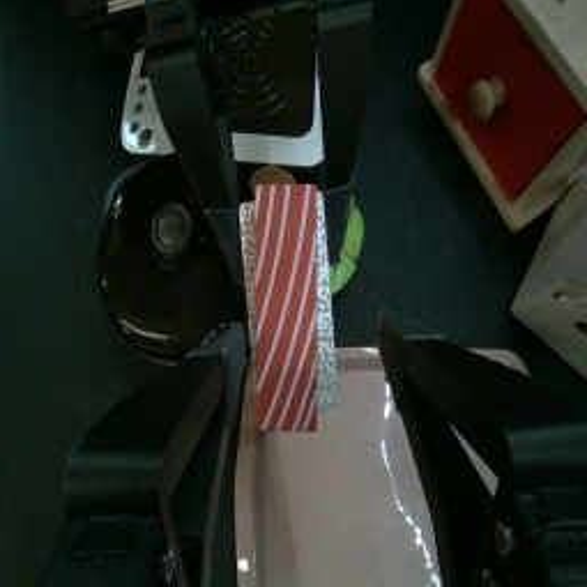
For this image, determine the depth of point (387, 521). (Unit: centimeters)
Depth: 20.2 centimeters.
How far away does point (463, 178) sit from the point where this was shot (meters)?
The depth is 0.258 meters.
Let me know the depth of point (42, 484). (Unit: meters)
Close to 0.193 meters.
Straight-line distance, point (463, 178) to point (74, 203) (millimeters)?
Roughly 271 millimeters.
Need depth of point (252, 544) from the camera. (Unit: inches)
7.6 inches or so.
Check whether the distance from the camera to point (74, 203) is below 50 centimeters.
yes
